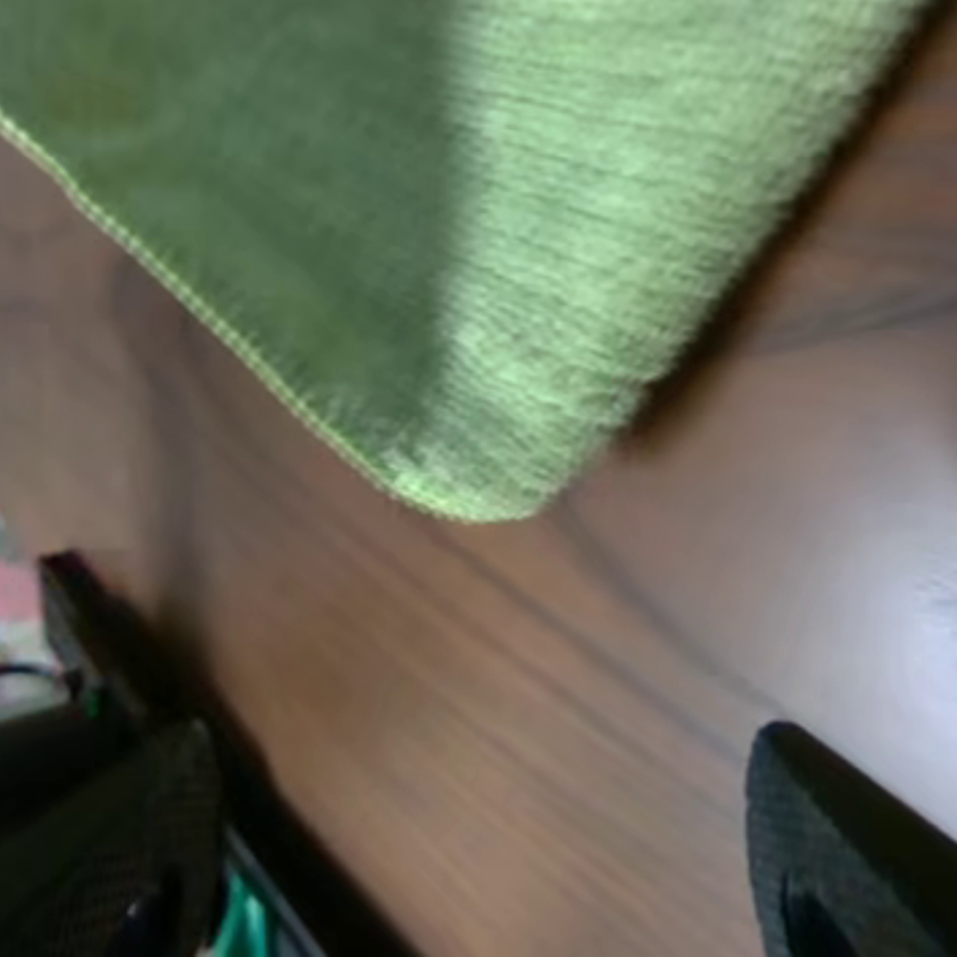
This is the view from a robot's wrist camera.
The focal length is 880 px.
the cloth at pixel (447, 182) horizontal offset from tool tip: 0.5 cm left.
fingers to the cloth at pixel (447, 182) forward along the tool axis: 10.0 cm.
Up/down (gripper camera) from the tool axis to the cloth at pixel (447, 182): Up.
